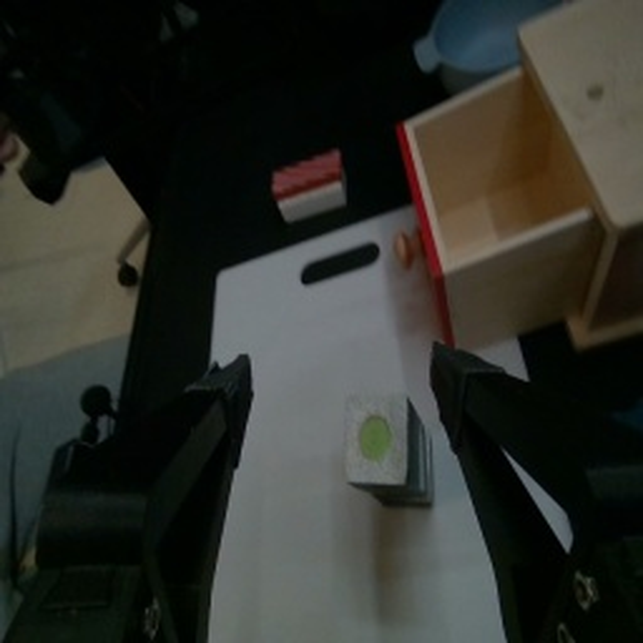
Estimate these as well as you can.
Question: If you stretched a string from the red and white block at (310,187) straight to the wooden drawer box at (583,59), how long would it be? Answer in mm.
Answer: 228 millimetres

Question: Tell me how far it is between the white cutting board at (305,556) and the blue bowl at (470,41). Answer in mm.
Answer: 390 millimetres

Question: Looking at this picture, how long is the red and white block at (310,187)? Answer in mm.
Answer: 71 millimetres

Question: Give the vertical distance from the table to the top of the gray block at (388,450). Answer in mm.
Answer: 82 millimetres

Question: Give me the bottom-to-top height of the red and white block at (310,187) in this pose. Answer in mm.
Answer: 27 millimetres

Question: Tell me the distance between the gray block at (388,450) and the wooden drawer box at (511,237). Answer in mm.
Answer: 190 millimetres

